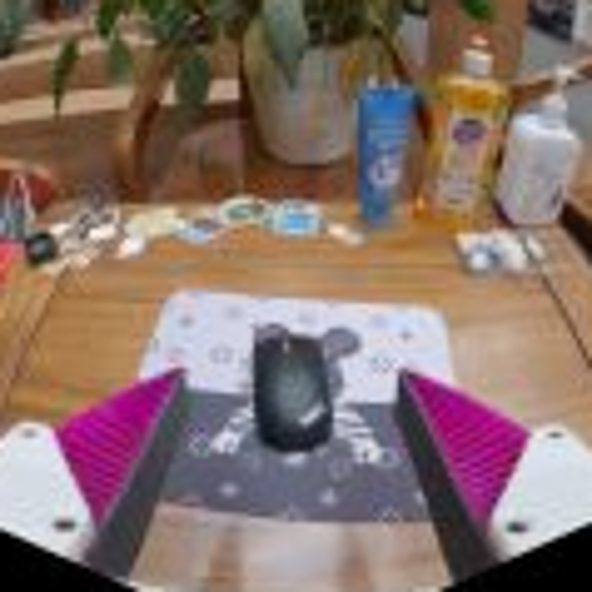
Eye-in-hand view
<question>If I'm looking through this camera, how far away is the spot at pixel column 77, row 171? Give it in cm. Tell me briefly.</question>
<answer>Maybe 149.6 cm.</answer>
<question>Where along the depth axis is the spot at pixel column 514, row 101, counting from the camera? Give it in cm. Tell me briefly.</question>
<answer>101.8 cm.</answer>
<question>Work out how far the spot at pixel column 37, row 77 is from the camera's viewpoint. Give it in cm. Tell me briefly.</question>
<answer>Roughly 161.4 cm from the viewpoint.</answer>
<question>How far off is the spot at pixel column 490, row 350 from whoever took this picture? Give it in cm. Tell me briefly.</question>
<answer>36.2 cm.</answer>
